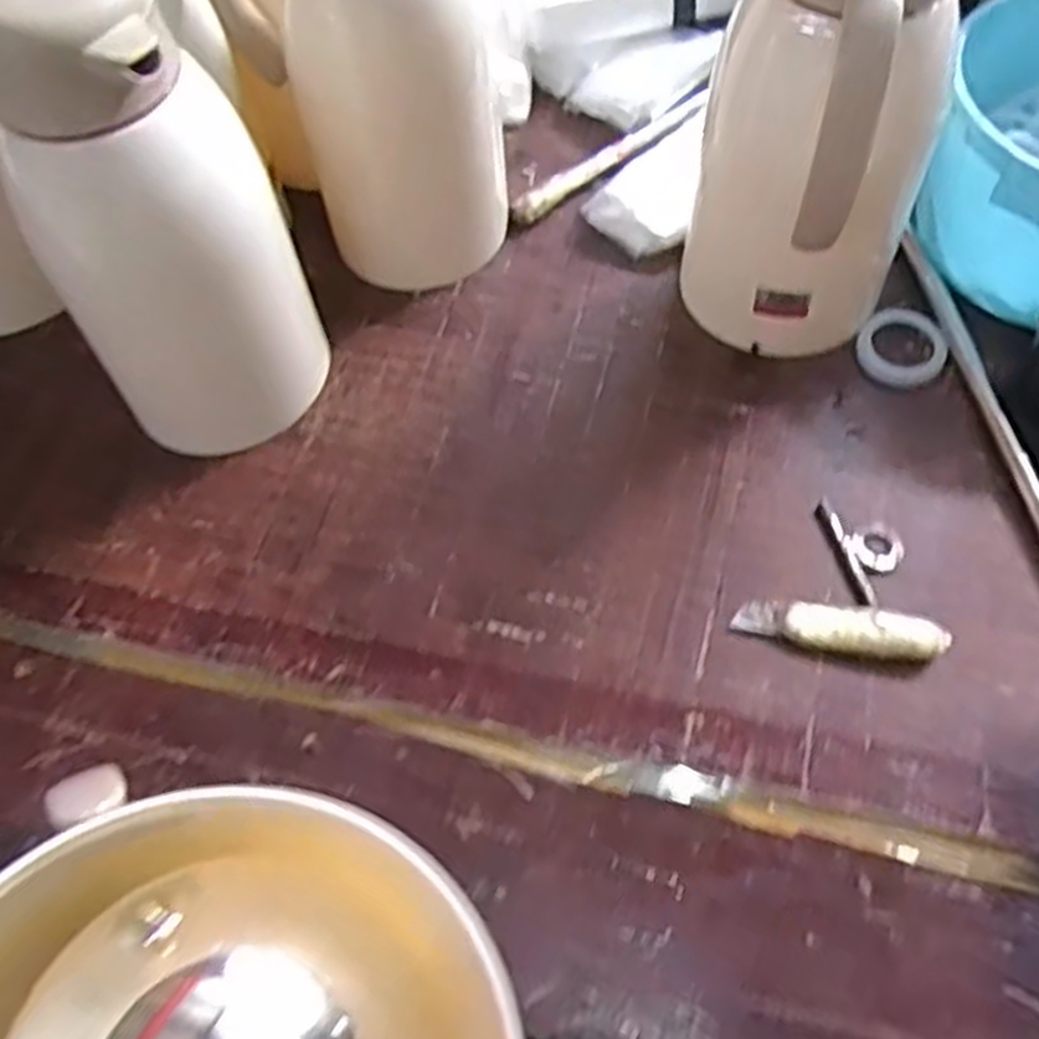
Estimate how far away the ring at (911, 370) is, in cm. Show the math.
Edges: (853, 349), (949, 349)
True size across the view ≈ 6.3 cm
Apparent size = 949 - 853 = 96 px
Focal length ≈ 970 px
Depth = focal length * true size / apparent size = 970 * 6.3 / 96 = 63.7 cm
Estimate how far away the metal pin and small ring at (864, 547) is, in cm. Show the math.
Edges: (814, 509), (903, 558)
True size across the view ≈ 5.9 cm
Apparent size = sqrt((903 - 814)^2 + (558 - 509)^2) = 102 px
Depth = focal length * true size / apparent size = 970 * 5.9 / 102 = 56.1 cm
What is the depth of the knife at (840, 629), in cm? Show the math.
Edges: (729, 623), (952, 640)
True size across the view ≈ 12.2 cm
Apparent size = sqrt((952 - 729)^2 + (640 - 623)^2) = 224 px
Depth = focal length * true size / apparent size = 970 * 12.2 / 224 = 52.8 cm
